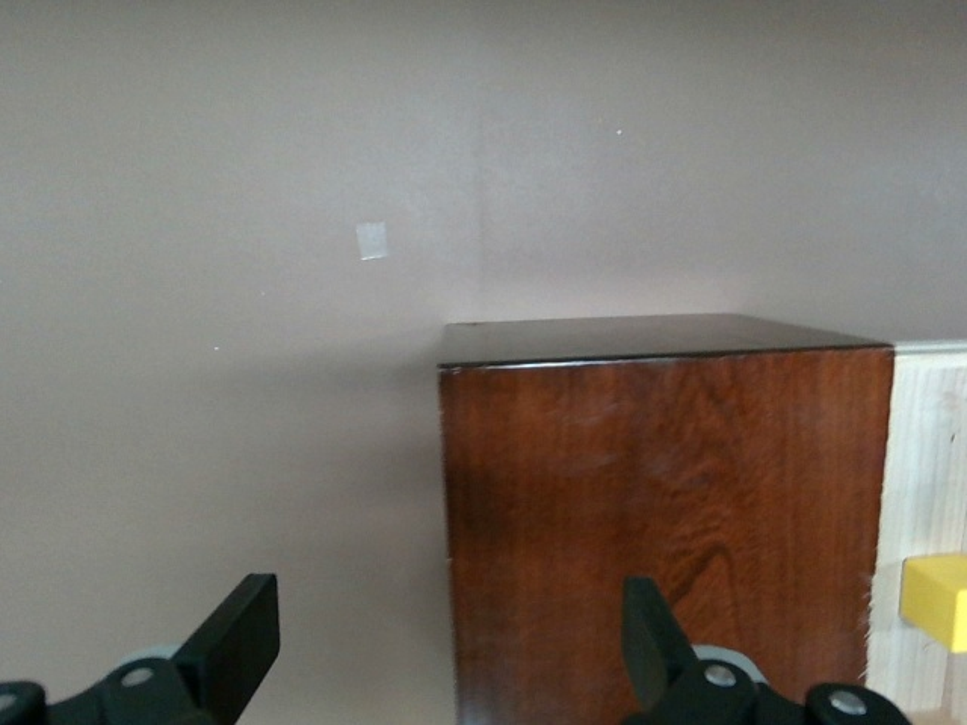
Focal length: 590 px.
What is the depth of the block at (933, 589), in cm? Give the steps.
Real span: about 6.1 cm
Opposite edges: (933, 555), (933, 638)
Apparent span = 638 - 555 = 83 px
Depth = focal length * real span / apparent span = 590 * 6.1 / 83 = 43.4 cm
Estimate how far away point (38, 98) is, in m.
0.47
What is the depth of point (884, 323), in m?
0.54
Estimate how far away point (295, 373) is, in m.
0.52
